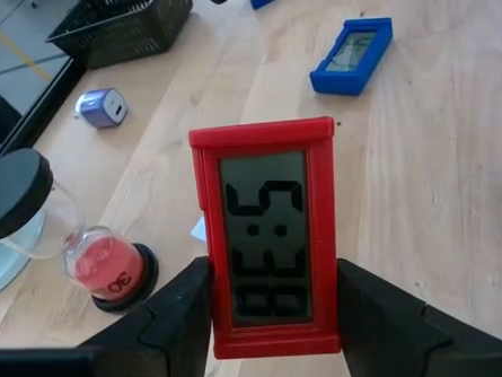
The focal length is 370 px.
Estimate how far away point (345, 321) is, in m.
0.092
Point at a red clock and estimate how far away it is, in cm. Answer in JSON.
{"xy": [263, 163], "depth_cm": 8.5}
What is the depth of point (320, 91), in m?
0.254
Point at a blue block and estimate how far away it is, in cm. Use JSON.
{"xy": [343, 82], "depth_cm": 23.8}
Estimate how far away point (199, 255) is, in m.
0.217
